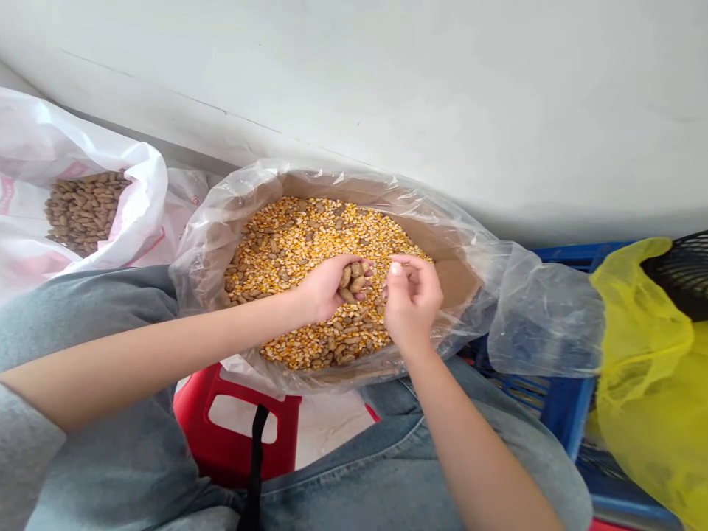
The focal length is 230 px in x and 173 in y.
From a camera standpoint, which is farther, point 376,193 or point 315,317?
point 376,193

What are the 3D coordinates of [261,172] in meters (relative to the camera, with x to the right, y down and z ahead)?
(-0.143, -0.193, 0.335)

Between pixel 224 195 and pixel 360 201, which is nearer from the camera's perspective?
pixel 224 195

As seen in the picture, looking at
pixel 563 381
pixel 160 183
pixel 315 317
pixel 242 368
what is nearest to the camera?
pixel 315 317

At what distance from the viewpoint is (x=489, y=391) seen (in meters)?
0.397

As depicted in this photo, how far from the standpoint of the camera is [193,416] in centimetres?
37.8

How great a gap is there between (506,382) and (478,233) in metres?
0.341

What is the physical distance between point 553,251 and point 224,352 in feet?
1.871

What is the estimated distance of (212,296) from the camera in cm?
31.5

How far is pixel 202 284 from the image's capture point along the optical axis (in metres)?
0.302

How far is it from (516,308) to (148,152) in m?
0.624

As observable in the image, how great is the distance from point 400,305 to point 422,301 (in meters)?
0.022

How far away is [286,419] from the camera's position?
0.508m

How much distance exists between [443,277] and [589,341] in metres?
0.246

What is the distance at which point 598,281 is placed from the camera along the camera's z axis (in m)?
0.378

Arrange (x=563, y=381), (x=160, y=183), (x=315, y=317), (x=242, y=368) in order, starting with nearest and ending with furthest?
(x=315, y=317), (x=160, y=183), (x=242, y=368), (x=563, y=381)

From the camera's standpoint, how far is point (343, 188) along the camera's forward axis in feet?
1.342

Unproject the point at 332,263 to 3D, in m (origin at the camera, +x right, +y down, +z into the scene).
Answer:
(-0.024, -0.003, 0.236)

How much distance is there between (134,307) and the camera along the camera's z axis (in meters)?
0.177

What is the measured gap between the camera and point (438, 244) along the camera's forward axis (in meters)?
0.517

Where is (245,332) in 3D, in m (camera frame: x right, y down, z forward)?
(-0.085, 0.071, 0.170)

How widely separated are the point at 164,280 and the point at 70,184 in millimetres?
458
